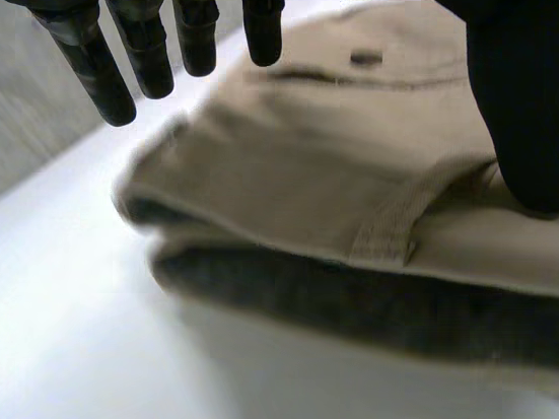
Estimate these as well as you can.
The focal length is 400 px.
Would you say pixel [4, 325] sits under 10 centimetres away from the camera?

no

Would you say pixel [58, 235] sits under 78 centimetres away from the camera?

yes

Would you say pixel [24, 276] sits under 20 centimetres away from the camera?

no

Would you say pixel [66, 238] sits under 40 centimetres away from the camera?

yes

